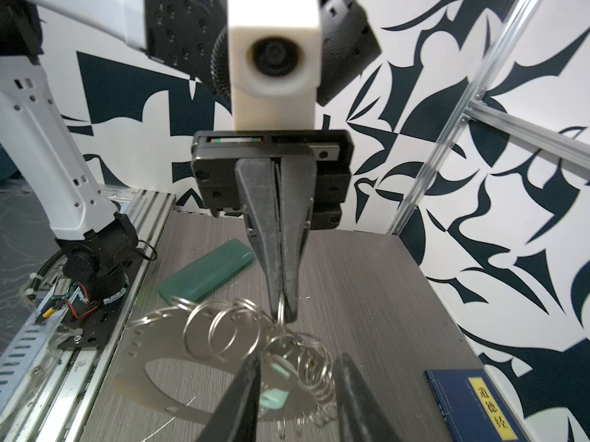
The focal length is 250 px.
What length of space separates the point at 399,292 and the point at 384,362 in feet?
0.672

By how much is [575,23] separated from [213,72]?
2.316 feet

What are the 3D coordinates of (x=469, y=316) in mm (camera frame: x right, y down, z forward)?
(434, 223, 602)

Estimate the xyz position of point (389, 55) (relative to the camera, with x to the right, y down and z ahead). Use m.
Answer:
(0.223, -0.365, 0.584)

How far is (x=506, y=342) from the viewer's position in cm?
51.9

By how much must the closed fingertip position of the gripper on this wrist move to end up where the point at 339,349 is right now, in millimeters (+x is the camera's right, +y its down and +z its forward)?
(84, 182, 381)

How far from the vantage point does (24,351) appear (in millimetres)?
356

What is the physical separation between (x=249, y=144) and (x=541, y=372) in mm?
659

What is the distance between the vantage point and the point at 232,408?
2.65 inches

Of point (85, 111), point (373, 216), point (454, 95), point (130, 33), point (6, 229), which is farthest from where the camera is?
point (373, 216)

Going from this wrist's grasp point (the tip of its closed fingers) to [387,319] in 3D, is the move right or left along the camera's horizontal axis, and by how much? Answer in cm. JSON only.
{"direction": "right", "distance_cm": 20.9}

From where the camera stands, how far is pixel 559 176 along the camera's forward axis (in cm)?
46.7

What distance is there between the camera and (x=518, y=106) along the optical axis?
0.550 metres

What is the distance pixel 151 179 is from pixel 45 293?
13.40 inches

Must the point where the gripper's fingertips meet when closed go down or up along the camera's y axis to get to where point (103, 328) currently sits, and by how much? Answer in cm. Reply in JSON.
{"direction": "down", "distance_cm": 10.8}

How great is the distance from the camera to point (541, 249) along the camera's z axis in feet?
1.581

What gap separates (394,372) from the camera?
1.526ft

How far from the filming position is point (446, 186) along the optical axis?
714 millimetres

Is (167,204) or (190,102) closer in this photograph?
(190,102)

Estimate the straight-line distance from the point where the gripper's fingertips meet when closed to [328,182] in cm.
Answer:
11.6

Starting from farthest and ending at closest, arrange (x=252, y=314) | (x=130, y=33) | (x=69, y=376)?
(x=69, y=376)
(x=130, y=33)
(x=252, y=314)

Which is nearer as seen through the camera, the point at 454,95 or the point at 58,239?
the point at 58,239

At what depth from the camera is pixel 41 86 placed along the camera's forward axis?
28.5 cm

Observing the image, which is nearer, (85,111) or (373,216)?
(85,111)

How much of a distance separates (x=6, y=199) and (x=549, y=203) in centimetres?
112.9

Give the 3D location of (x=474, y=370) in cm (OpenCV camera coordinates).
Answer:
(36.6, 28.5, 49.2)
